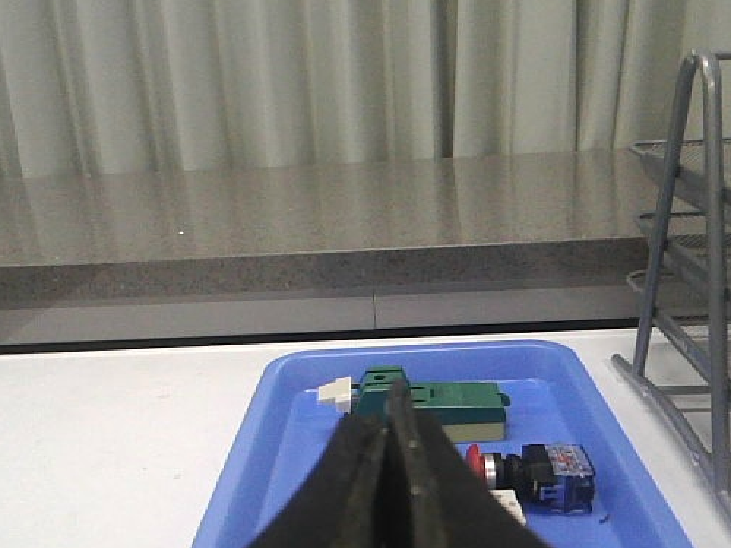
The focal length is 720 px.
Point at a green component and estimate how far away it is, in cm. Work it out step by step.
Pixel: (468, 408)
Endpoints: (357, 392), (505, 416)
Apparent size = sqrt((505 - 357)^2 + (416 - 392)^2) = 150 px
Physical size ≈ 10.8 cm
Depth = focal length * physical size / apparent size = 720 * 10.8 / 150 = 51.8 cm
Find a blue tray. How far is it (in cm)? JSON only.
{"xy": [632, 545], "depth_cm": 39.9}
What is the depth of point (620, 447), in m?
0.459
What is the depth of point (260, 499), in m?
0.466
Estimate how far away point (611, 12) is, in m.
1.135
